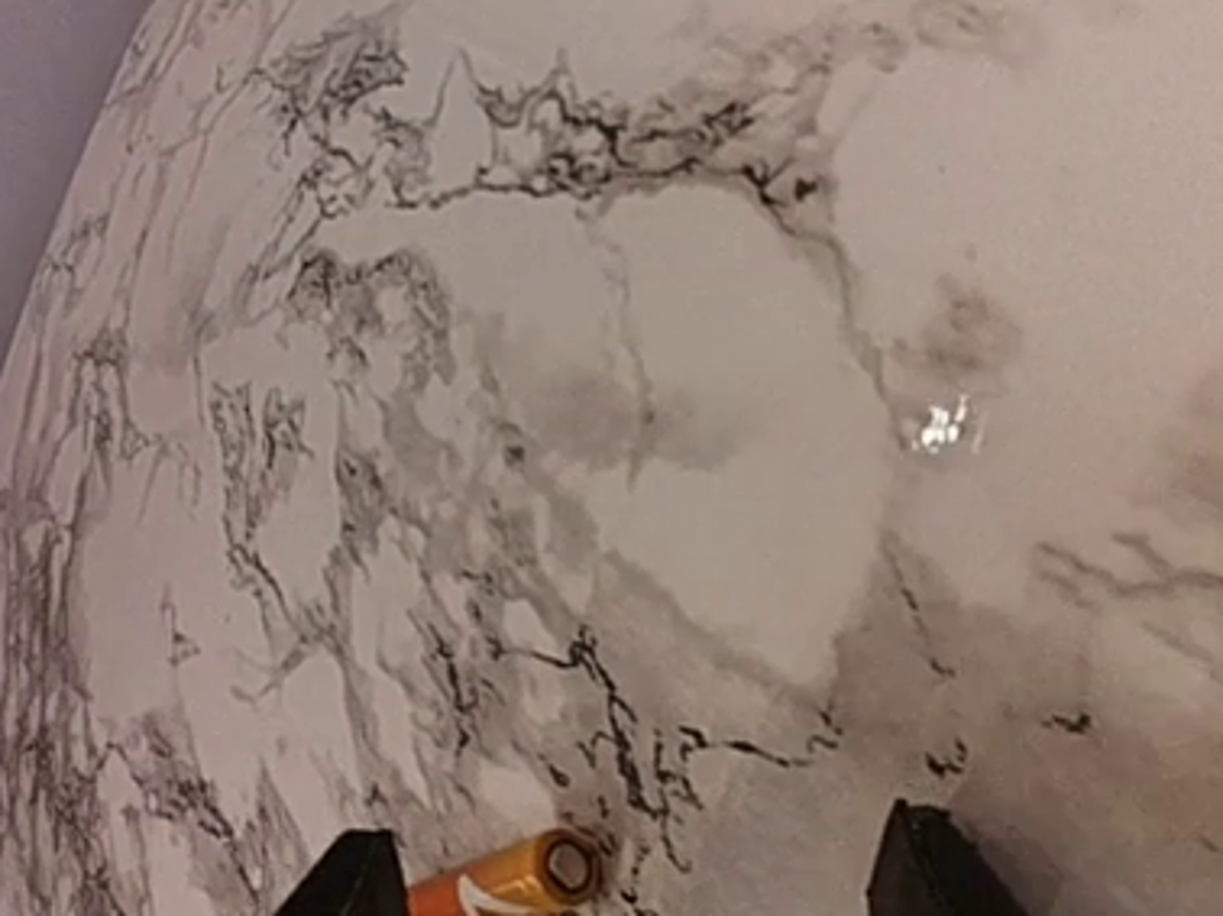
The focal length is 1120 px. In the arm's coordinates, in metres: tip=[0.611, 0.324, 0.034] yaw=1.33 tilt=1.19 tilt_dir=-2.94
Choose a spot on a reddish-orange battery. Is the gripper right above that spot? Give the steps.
Reddish-orange battery: at (551, 872)
Spot straight below the gripper: (792, 869)
Gap right in the image ~ -0.031 m
Gap up in the image ~ 0.001 m
Image right, in the arm's axes = (cos(yaw), sin(yaw)) = (cos(1.33), sin(1.33)) = (0.238, 0.971)
Image up, in the arm's axes = (-sin(yaw), cos(yaw)) = (-0.971, 0.238)
Move = gap right * image right + gap up * image up = -0.031 * (0.238, 0.971) + 0.001 * (-0.971, 0.238) = (-0.008, -0.030) m
Target = tip + move = (0.611, 0.324) + (-0.008, -0.030) = (0.603, 0.294) m
Length of the move = sqrt((-0.008)**2 + (-0.030)**2) = 0.031 m
Lined up (within 0.02 m)? 0.031 >= 0.02, so no
